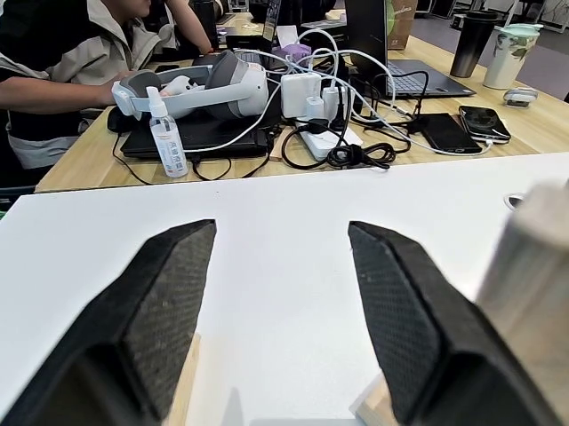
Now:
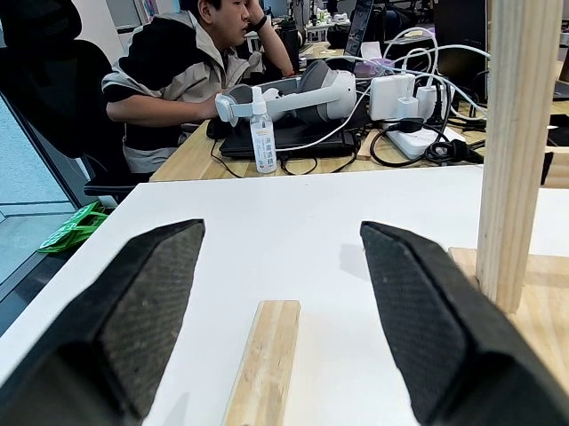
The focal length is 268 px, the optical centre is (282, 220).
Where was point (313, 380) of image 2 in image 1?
[210, 405]
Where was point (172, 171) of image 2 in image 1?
[65, 176]
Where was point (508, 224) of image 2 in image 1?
hidden
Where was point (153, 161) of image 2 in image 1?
[48, 154]
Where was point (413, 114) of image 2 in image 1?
[320, 115]
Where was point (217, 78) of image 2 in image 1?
[120, 55]
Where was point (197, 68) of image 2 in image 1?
[93, 44]
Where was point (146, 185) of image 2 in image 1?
[29, 198]
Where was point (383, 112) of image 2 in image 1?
[294, 110]
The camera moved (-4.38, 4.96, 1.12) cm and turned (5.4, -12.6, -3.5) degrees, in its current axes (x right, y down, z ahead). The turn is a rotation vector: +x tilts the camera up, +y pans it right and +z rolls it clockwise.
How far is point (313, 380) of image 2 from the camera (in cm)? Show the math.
Match in image 1: (210, 405)
Lens distortion: small
Corrected for the turn = (210, 405) rotated by (-5.4, 12.6, 3.5) degrees = (256, 433)
Parallax in x = 256 - 313 = -57 px
Pixels from centre = 256 - 282 = -26 px
Depth = (focal length * move right - pixels from centre * move ahead) / parallax = (268 * (-4.38) - (-26) * 1.12) / (-57) = (-1173.84 - (-29.12)) / (-57) = -1144.72 / (-57) = 20.1 cm
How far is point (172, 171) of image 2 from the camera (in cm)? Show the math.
Match in image 1: (65, 176)
Lens distortion: small
Corrected for the turn = (65, 176) rotated by (-5.4, 12.6, 3.5) degrees = (153, 196)
Parallax in y = 196 - 171 = 25 px
Pixels from centre = 196 - 220 = -24 px
Depth = (focal length * move down - pixels from centre * move ahead) / parallax = (268 * 4.96 - (-24) * 1.12) / 25 = (1329.28 - (-26.88)) / 25 = 1356.16 / 25 = 54.2 cm
